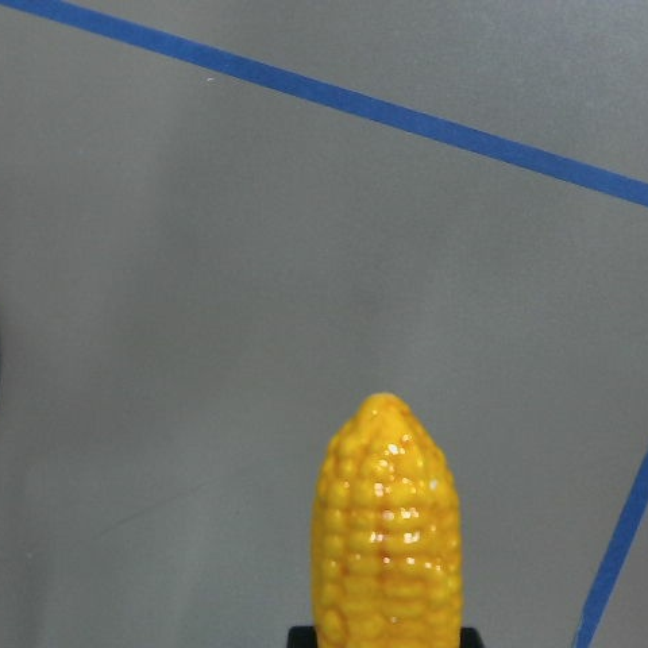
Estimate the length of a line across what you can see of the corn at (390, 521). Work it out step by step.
Real size ~ 3.4 cm
Edges: (312, 521), (459, 521)
Size in pixels = 459 - 312 = 147 px
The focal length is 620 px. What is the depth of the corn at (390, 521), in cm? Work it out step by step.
Depth = focal length * real size / size in pixels = 620 * 3.4 / 147 = 14.3 cm
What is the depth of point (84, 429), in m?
0.322
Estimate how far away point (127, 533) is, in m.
0.326
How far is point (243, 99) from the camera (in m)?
0.299
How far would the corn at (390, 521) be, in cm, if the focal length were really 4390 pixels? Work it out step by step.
Depth = focal length * real size / size in pixels = 4390 * 3.4 / 147 = 101.5 cm
